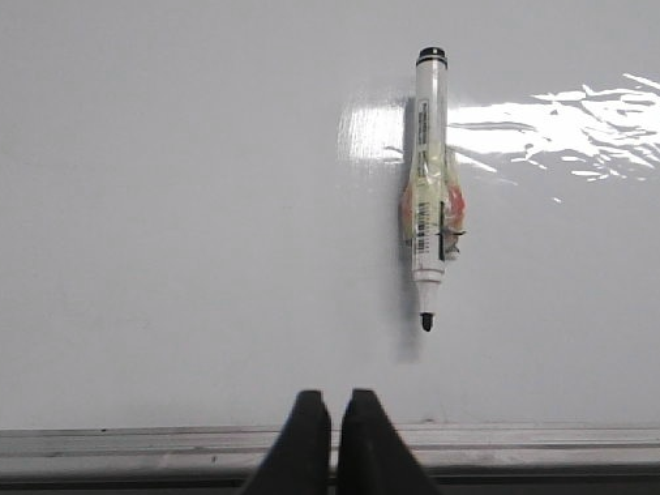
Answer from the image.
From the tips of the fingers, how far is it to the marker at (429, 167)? The gap is 197 mm.
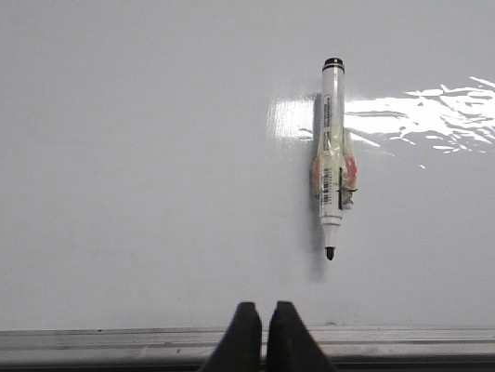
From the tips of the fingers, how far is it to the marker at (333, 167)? The gap is 188 mm.
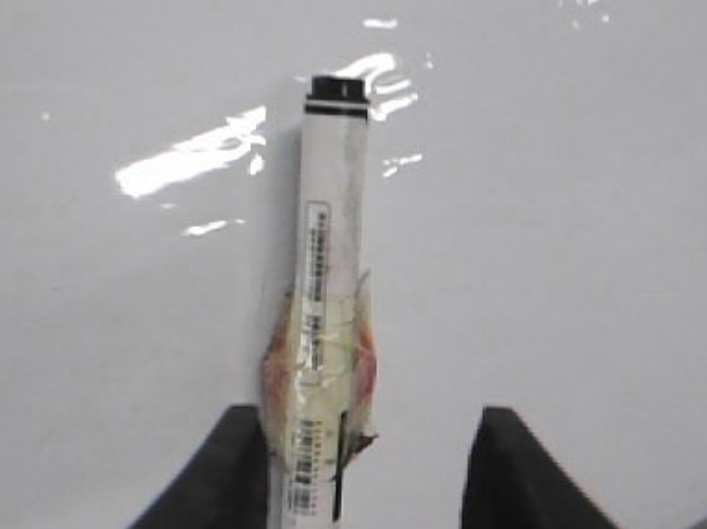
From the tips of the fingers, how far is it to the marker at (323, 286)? The gap is 99 mm.
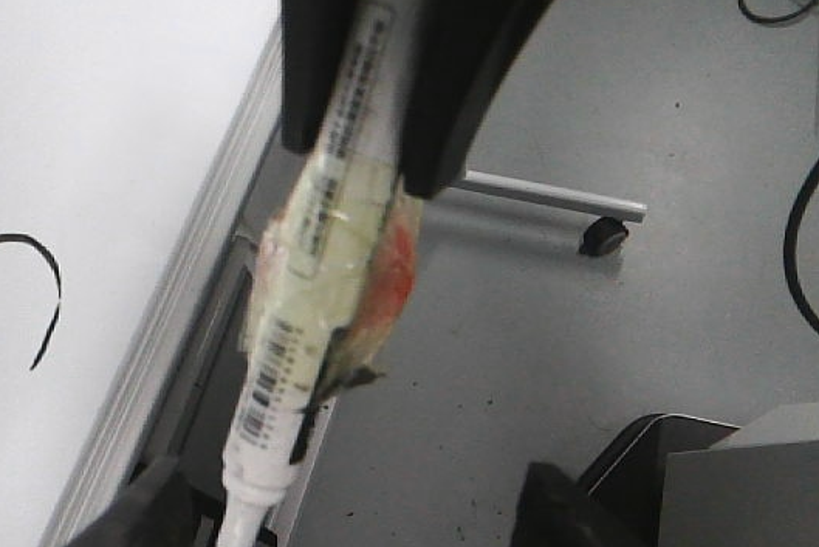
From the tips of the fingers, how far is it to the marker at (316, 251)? The gap is 42 mm.
